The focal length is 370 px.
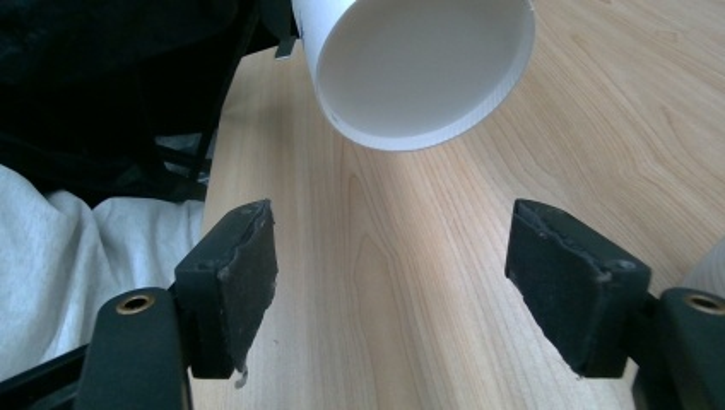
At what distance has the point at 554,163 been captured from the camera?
9.93 inches

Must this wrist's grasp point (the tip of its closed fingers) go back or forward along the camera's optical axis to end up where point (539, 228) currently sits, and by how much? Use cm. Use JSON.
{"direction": "back", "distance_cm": 2.9}

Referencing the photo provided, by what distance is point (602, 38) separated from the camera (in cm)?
32.5

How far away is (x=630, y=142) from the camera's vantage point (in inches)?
9.79

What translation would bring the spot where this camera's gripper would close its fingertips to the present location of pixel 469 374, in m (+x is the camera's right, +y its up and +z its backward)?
(0.044, -0.078, -0.071)

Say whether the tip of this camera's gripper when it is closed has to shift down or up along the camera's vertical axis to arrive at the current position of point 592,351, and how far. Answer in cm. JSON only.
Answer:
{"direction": "down", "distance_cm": 2.1}

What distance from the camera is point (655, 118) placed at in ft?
0.84

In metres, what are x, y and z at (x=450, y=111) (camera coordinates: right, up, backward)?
(0.027, 0.028, -0.113)

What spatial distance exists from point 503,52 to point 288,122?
281 millimetres

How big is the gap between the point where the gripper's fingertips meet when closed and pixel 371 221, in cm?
14.6

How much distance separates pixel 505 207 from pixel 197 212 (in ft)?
0.91

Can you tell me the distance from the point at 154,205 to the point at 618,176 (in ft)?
1.23

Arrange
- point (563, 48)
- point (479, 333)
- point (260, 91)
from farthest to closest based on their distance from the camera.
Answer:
point (260, 91) → point (563, 48) → point (479, 333)

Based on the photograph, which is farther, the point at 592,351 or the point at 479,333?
the point at 479,333

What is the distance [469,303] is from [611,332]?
14.2 centimetres

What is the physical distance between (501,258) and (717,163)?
0.477 feet

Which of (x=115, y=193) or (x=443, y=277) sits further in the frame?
(x=115, y=193)

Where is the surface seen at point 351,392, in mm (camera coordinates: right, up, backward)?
(-5, -97, -191)

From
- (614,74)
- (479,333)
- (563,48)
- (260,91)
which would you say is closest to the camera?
(479,333)

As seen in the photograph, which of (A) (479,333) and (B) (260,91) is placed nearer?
(A) (479,333)

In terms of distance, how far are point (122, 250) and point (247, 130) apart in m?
0.15

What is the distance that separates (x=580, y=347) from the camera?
0.07m

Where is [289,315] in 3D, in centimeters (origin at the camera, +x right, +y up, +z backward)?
(-4.4, -6.8, -22.7)

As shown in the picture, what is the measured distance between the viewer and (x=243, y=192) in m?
0.31

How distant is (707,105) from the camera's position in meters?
0.25

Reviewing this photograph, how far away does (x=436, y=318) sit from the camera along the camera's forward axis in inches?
8.06

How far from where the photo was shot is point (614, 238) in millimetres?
209
